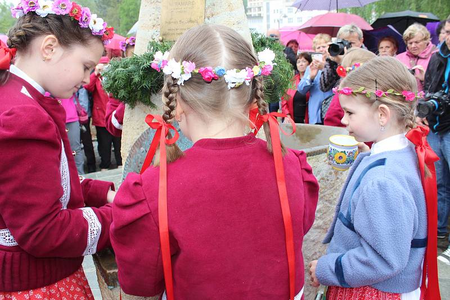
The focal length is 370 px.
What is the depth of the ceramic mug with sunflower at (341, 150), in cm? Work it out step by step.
Endpoints: (342, 134), (342, 170)
True size ≈ 20.3 cm
Size in the image = 170 − 134 = 36 px
Distance from the camera = focal length × true size ÷ size in the image = 370 × 20.3 ÷ 36 = 208.6 cm
